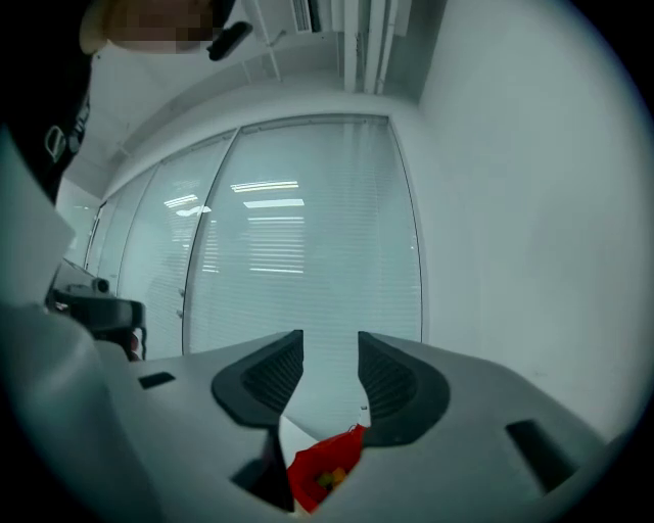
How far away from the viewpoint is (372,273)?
1.903 ft

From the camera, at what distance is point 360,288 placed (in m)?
0.57

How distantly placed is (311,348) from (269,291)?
0.28 metres

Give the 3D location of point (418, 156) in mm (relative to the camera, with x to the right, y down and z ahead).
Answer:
(461, -522, 640)

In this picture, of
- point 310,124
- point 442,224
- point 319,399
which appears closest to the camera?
point 319,399

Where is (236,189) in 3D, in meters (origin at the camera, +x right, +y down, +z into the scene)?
(-0.502, -0.376, 0.728)

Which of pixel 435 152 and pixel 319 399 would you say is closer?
pixel 319 399

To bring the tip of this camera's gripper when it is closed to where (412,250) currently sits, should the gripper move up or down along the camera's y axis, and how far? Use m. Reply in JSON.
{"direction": "up", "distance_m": 0.083}

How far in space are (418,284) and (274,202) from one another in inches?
28.39

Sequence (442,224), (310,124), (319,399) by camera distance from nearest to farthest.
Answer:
(319,399), (442,224), (310,124)

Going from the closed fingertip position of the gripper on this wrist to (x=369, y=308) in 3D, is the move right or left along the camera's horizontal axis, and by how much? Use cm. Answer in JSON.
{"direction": "right", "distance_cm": 16.0}

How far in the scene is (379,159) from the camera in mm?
692

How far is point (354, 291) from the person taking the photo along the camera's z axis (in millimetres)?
571

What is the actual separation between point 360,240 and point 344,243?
0.06 metres

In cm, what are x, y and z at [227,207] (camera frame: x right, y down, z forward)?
(-53.3, -26.6, 70.6)

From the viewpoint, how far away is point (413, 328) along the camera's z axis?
0.52m

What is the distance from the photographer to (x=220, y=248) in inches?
25.92

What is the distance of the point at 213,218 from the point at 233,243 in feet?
0.77

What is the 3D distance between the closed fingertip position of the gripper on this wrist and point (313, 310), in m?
0.49

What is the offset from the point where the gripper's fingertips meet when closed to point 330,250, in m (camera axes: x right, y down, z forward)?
(0.015, -0.083, 0.506)

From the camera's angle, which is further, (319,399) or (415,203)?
(415,203)

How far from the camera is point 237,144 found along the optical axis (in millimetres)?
823

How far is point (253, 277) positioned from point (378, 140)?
96.9cm

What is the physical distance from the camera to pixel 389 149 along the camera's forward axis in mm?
701

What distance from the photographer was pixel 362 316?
1.801 feet

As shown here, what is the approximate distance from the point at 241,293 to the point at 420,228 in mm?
802

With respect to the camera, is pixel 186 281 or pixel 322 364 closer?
pixel 322 364
